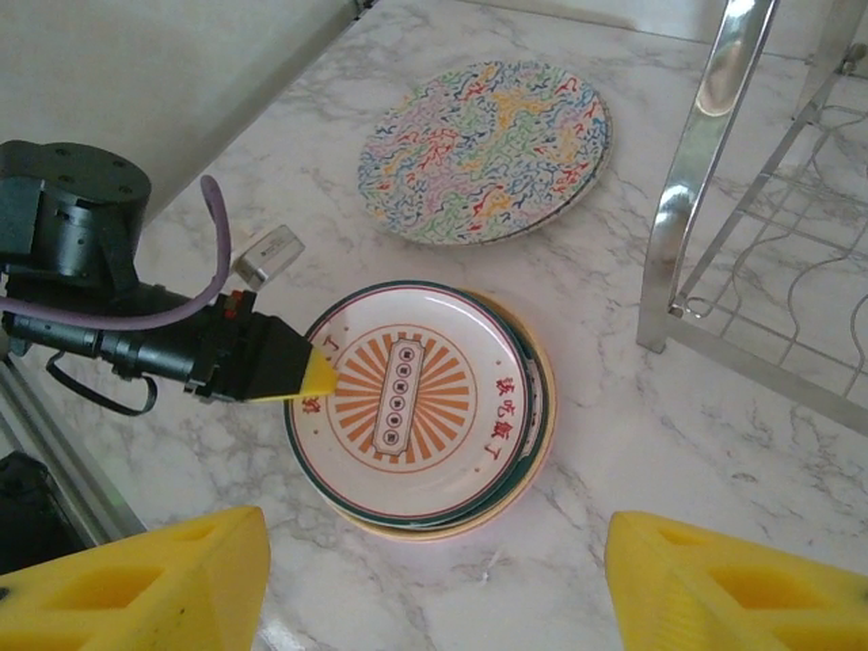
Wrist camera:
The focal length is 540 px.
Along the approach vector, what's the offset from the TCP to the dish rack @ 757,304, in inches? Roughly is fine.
approx. 12 in

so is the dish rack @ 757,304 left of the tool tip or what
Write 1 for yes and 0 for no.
0

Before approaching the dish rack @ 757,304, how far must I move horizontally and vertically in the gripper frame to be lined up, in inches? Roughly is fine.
right: 10 in and down: 3 in

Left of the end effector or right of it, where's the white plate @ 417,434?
left

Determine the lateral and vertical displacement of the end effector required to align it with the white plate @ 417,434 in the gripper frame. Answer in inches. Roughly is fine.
left: 1 in and down: 6 in

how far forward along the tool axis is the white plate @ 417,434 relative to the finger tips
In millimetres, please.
approx. 252 mm

